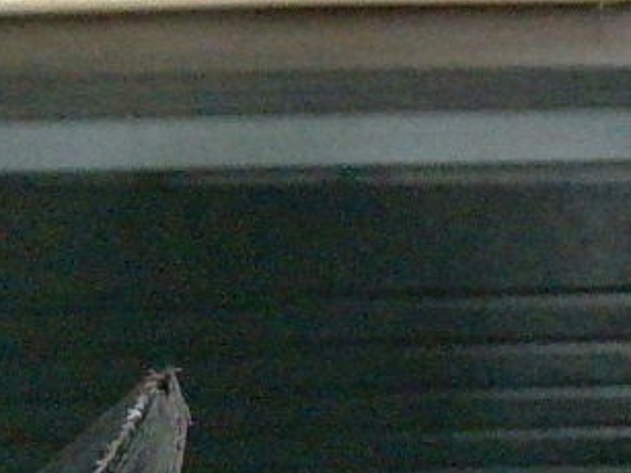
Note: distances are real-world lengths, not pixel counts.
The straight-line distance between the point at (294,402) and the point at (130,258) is 0.084 m.
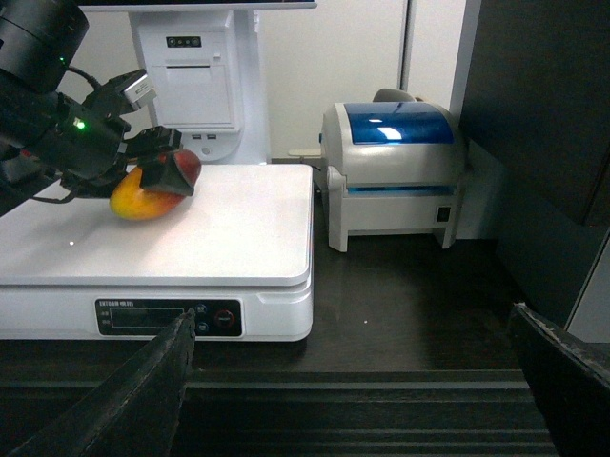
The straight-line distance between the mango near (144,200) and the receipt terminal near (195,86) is 0.254 m.
